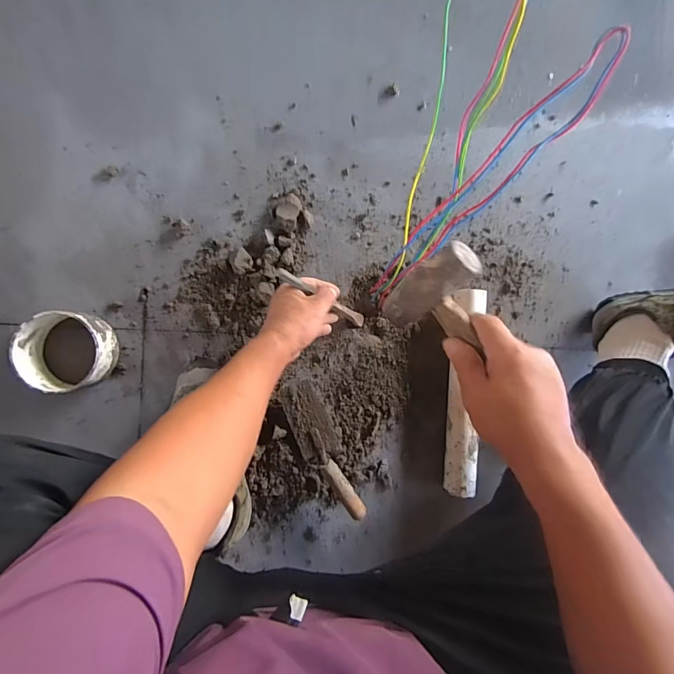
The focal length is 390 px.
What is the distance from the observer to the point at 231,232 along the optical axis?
622 millimetres

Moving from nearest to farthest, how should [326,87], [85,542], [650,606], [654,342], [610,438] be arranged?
[85,542] < [650,606] < [610,438] < [654,342] < [326,87]

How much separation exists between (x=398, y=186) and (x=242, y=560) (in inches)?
25.62

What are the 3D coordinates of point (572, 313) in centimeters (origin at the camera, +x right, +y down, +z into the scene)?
(41.6, -4.2, 69.4)

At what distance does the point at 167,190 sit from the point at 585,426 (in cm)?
68.4

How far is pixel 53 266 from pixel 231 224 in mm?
267

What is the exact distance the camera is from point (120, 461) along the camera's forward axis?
0.290m

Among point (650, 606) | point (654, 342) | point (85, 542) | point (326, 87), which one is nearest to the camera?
point (85, 542)

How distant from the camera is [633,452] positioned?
1.551 ft

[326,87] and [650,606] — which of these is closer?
[650,606]

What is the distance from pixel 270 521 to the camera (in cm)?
62.5

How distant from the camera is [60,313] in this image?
53.6cm

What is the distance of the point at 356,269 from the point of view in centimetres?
64.5

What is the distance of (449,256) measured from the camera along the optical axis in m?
0.354

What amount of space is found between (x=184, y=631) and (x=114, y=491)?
0.491 feet

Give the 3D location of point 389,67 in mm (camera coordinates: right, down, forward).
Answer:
(87, -449, 656)

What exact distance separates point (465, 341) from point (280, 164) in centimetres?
43.8

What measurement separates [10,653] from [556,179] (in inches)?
33.56

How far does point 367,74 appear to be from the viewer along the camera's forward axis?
2.135 feet

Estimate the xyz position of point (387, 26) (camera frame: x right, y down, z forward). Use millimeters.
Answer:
(85, -519, 658)

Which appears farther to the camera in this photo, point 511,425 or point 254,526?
point 254,526

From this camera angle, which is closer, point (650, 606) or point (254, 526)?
point (650, 606)

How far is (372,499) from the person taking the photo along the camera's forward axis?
2.127 ft
